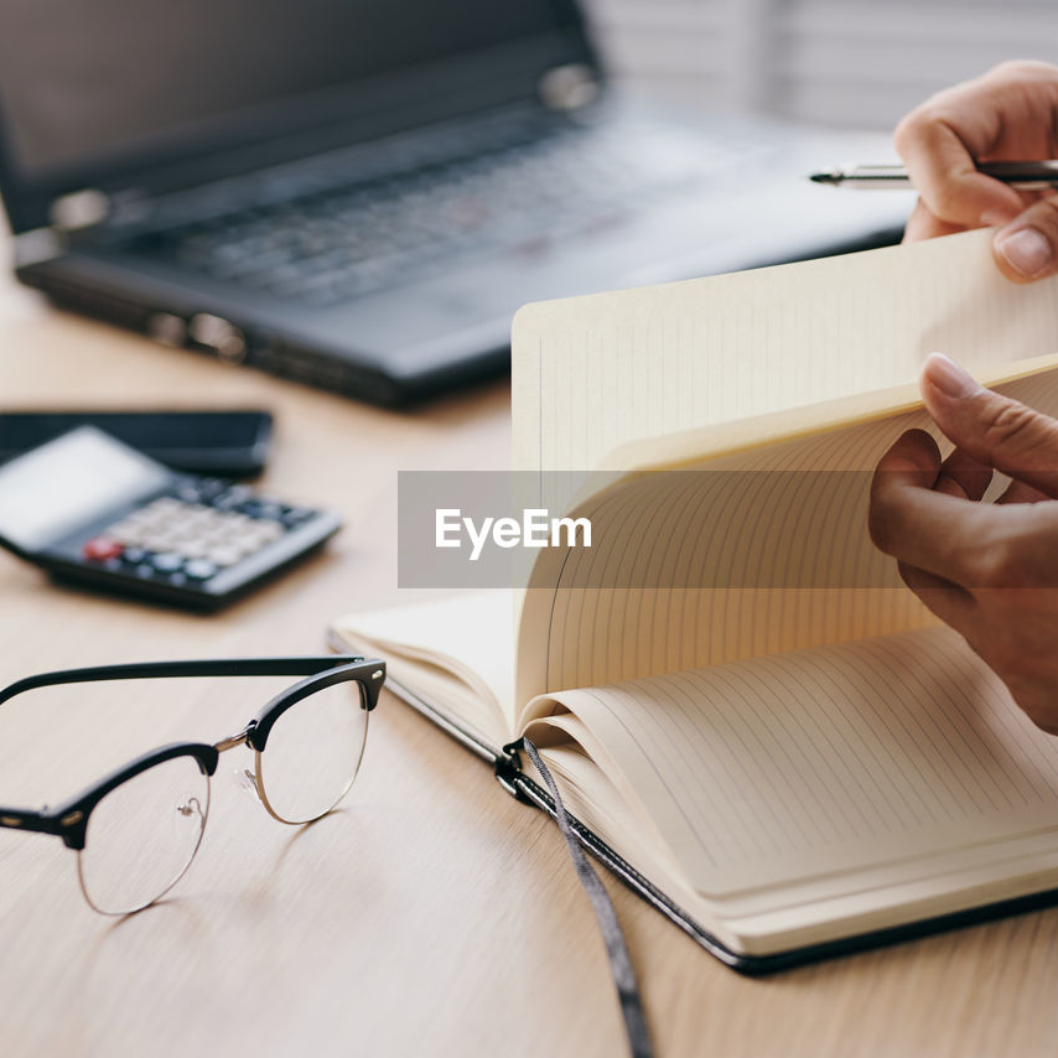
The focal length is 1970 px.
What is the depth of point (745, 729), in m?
0.48
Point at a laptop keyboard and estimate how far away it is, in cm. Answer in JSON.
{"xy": [444, 213], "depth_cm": 80.9}
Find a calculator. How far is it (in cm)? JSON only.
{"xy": [136, 522], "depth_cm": 61.7}
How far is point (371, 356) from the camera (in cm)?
70.3
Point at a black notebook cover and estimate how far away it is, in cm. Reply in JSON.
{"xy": [845, 945], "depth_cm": 44.8}
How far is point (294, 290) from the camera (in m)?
0.75
